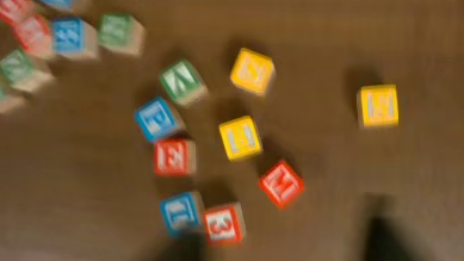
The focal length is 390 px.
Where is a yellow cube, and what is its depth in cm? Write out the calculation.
Position in the image: (242, 143)
Edges: (234, 119), (246, 157)
Span in pixels = sqrt((246 - 234)^2 + (157 - 119)^2) = 40 px
True span ≈ 3.5 cm
Depth = focal length * true span / span in pixels = 390 * 3.5 / 40 = 34.1 cm
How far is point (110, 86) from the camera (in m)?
0.394
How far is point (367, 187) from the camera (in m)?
0.358
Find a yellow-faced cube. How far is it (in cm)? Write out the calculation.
Position in the image: (377, 97)
Edges: (377, 86), (379, 125)
Span in pixels = sqrt((379 - 377)^2 + (125 - 86)^2) = 39 px
True span ≈ 3.4 cm
Depth = focal length * true span / span in pixels = 390 * 3.4 / 39 = 34.0 cm
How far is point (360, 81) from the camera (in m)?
0.370
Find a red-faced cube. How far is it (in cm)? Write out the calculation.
Position in the image: (282, 185)
Edges: (270, 171), (294, 198)
Span in pixels = sqrt((294 - 270)^2 + (198 - 171)^2) = 36 px
True span ≈ 3.1 cm
Depth = focal length * true span / span in pixels = 390 * 3.1 / 36 = 33.6 cm
